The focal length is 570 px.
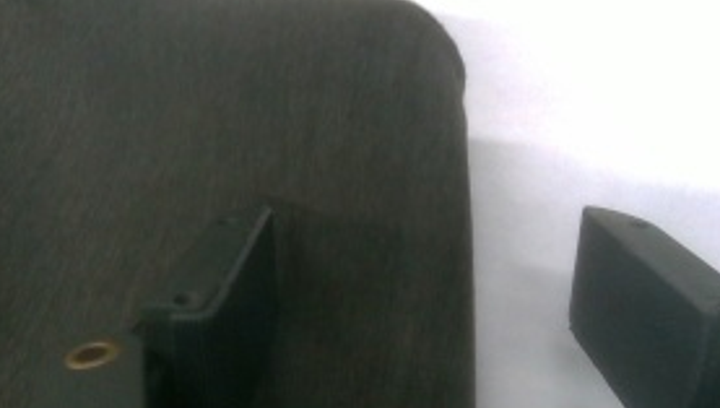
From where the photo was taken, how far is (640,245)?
0.082 metres

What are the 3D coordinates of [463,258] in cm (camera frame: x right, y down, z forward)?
(2.2, 1.1, 11.7)

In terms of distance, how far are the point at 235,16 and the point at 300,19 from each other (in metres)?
0.022

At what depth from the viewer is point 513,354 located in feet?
0.411

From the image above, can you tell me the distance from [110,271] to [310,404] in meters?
0.069

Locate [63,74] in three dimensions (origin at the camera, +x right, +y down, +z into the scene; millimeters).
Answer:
(-91, -40, 176)

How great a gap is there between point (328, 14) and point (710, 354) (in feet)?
0.388

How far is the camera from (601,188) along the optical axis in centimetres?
13.2

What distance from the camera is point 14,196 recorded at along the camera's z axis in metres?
0.170

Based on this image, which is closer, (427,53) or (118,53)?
(427,53)

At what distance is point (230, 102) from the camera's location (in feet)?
0.520

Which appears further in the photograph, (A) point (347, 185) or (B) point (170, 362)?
(A) point (347, 185)

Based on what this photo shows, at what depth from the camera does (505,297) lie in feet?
0.418

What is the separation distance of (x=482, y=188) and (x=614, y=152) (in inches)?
1.32

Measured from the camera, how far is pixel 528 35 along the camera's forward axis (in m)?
0.148

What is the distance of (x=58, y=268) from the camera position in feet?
0.518

